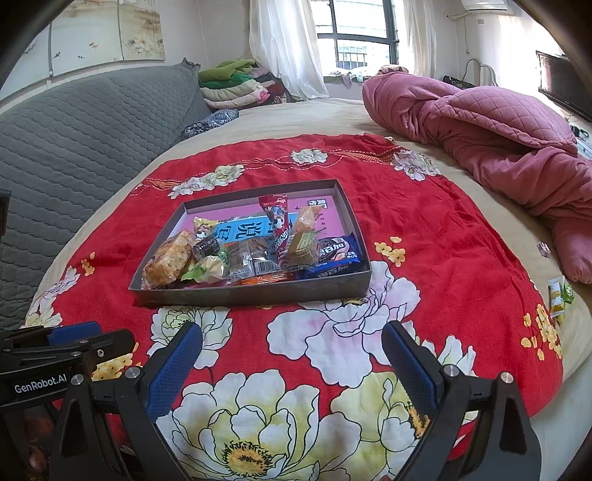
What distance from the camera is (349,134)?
70.5 cm

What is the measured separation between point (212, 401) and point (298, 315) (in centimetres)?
12.2

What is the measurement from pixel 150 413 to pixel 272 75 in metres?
2.791

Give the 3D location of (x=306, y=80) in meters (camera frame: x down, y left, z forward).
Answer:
(-2.033, -0.151, 1.991)

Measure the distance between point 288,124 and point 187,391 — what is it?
1025 mm

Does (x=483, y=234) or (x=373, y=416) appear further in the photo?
(x=483, y=234)

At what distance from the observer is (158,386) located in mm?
62

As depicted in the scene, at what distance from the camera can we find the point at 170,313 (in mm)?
242

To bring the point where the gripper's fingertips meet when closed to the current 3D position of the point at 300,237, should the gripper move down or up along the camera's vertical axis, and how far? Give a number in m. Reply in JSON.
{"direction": "up", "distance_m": 0.060}

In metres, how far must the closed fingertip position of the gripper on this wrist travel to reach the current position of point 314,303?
0.111

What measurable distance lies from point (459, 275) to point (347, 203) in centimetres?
18.7

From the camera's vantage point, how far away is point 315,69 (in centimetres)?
187.7

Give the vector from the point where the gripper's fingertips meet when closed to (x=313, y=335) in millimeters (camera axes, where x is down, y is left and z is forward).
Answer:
(37, -18, 81)

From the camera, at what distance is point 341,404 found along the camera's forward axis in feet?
0.501

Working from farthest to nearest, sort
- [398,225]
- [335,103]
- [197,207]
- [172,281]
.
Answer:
[335,103] > [197,207] > [398,225] > [172,281]

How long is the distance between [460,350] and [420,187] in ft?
1.166

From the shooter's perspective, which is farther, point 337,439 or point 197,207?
point 197,207

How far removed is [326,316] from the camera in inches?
8.82

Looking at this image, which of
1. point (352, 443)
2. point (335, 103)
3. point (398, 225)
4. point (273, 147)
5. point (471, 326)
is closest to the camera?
point (352, 443)

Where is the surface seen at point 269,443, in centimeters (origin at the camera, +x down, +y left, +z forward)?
(14.4, 1.9, 13.4)

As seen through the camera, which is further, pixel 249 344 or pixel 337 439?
pixel 249 344

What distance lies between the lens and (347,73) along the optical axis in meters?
2.055

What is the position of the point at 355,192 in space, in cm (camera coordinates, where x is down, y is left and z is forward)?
(-12.0, -11.2, 39.1)

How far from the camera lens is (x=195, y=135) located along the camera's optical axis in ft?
3.523

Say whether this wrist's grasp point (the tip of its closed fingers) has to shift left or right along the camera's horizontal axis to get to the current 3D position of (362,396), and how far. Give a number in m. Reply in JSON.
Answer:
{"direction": "right", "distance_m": 0.055}

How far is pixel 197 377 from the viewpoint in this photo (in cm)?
18.4

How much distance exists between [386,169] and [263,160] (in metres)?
0.307
